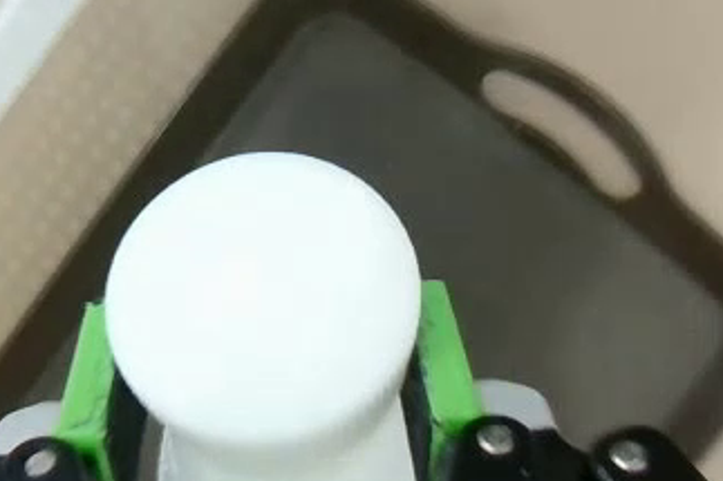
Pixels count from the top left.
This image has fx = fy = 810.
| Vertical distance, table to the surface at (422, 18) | 0.02 m |
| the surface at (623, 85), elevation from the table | 0.00 m |
